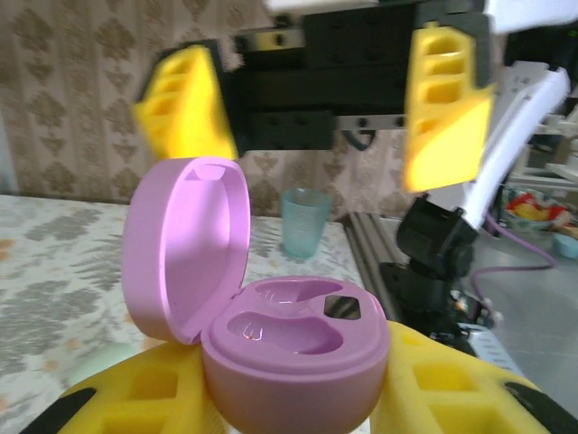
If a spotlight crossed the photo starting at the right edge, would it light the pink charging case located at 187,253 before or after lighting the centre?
after
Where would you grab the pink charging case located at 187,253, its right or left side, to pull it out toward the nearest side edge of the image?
left
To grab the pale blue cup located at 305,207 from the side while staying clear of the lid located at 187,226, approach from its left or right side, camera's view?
right
